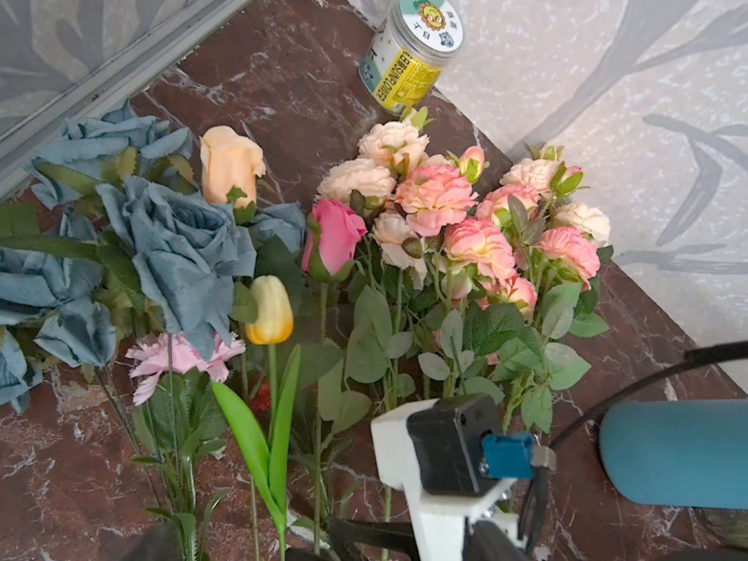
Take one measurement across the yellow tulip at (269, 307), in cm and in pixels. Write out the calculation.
Actual size ≈ 4.5 cm
Opposite edges: (269, 275), (269, 344)
Apparent size = 344 − 275 = 69 px
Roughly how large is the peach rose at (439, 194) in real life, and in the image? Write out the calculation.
Actual size ≈ 5.6 cm
Opposite edges: (406, 213), (466, 180)
Apparent size = √((466 − 406)² + (213 − 180)²) = 68 px
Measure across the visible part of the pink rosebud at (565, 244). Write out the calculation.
Actual size ≈ 6.2 cm
Opposite edges: (545, 231), (599, 266)
Apparent size = √((599 − 545)² + (266 − 231)²) = 64 px
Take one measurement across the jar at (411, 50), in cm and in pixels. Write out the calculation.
Actual size ≈ 7.6 cm
Opposite edges: (377, 31), (442, 68)
Apparent size = √((442 − 377)² + (68 − 31)²) = 75 px
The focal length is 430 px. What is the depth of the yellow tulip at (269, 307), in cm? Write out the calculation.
Distance from the camera = focal length × actual size / apparent size = 430 × 4.5 / 69 = 28.0 cm
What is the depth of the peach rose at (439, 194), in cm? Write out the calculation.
Distance from the camera = focal length × actual size / apparent size = 430 × 5.6 / 68 = 35.4 cm
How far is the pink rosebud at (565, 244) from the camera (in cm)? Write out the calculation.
Distance from the camera = focal length × actual size / apparent size = 430 × 6.2 / 64 = 41.7 cm
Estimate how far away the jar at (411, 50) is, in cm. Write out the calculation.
Distance from the camera = focal length × actual size / apparent size = 430 × 7.6 / 75 = 43.6 cm
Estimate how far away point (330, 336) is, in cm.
39.4
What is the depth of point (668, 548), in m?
0.48
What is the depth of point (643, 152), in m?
0.50
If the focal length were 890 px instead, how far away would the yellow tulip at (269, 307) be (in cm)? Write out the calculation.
Distance from the camera = focal length × actual size / apparent size = 890 × 4.5 / 69 = 58.0 cm
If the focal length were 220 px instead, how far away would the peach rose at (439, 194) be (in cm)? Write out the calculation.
Distance from the camera = focal length × actual size / apparent size = 220 × 5.6 / 68 = 18.1 cm
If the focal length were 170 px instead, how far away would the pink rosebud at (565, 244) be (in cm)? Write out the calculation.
Distance from the camera = focal length × actual size / apparent size = 170 × 6.2 / 64 = 16.5 cm
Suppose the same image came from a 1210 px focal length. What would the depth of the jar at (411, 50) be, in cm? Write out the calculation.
Distance from the camera = focal length × actual size / apparent size = 1210 × 7.6 / 75 = 122.6 cm
